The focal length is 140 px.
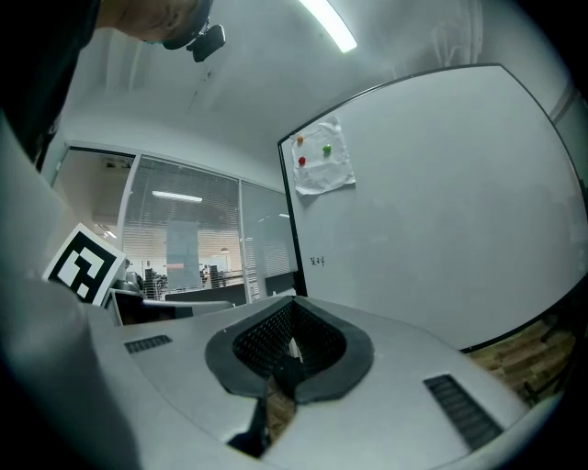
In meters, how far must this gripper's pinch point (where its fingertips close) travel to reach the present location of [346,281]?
0.309

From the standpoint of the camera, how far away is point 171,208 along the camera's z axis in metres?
1.084

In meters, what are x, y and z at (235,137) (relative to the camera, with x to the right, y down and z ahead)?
(-0.920, -1.496, 1.803)

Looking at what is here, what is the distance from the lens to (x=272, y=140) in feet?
7.953

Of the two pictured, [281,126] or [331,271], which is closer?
[331,271]

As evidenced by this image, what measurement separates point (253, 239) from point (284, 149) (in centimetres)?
132.2

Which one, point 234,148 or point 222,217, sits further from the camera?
point 234,148

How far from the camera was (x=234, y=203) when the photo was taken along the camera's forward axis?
1.604 meters

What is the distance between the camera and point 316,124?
0.443m

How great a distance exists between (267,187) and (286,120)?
1362 mm

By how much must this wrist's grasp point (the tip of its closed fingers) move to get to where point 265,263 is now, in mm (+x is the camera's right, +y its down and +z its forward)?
(-374, 338, 1613)

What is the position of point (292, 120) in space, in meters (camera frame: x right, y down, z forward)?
(-0.042, -2.061, 2.120)

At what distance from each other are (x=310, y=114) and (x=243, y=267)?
2711mm

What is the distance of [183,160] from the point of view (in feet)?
3.940

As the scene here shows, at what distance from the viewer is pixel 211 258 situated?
127.8cm

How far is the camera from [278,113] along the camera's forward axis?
1926 mm

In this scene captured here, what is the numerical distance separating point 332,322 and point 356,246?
0.322 meters

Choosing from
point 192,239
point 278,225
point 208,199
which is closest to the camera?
point 192,239

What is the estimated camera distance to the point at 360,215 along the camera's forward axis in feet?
1.156

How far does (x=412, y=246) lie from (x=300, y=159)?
0.445 m

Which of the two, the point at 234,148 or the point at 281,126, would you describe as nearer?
the point at 234,148

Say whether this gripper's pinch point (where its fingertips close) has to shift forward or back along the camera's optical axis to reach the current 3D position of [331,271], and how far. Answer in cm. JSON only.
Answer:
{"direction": "forward", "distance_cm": 28.6}

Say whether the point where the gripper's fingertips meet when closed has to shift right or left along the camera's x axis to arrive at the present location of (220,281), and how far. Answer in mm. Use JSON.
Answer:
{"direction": "left", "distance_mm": 749}

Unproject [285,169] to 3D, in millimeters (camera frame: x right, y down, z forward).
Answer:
(-38, -254, 518)

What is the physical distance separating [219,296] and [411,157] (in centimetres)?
164.8

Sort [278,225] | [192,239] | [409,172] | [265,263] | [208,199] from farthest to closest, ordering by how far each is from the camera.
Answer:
[278,225]
[265,263]
[208,199]
[192,239]
[409,172]

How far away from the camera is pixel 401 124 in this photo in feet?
0.917
